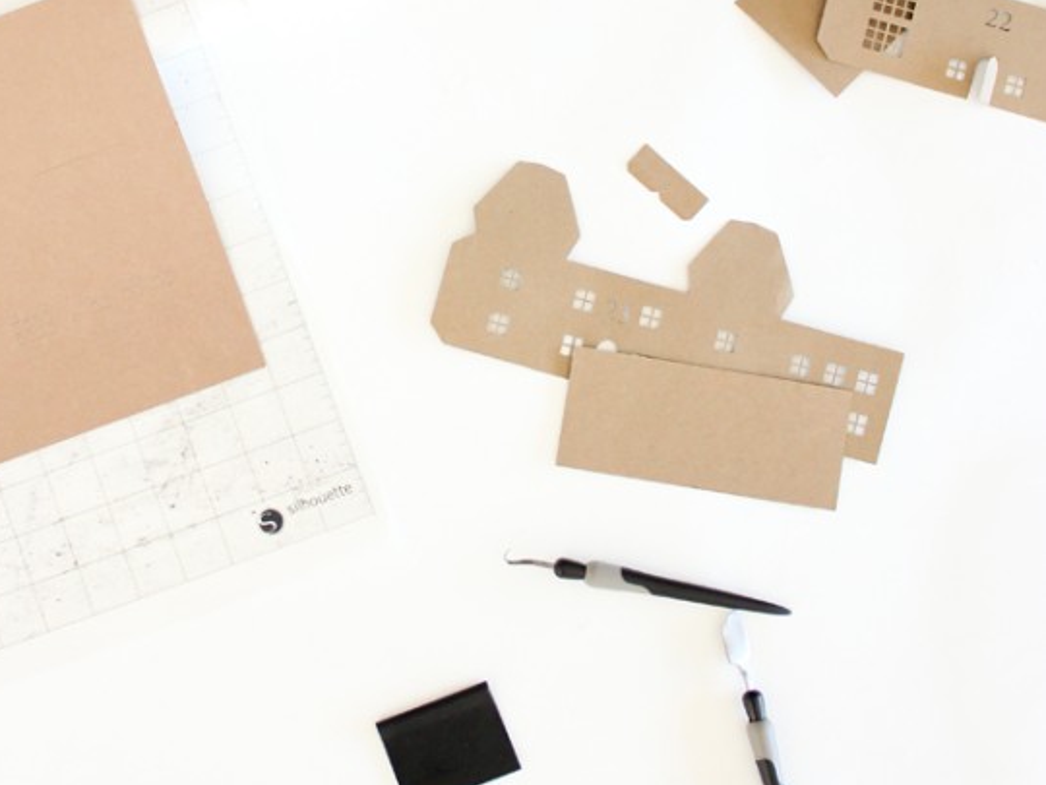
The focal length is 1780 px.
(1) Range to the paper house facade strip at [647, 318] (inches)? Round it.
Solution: 39 inches
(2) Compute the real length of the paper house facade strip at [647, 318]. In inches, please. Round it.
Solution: 10 inches
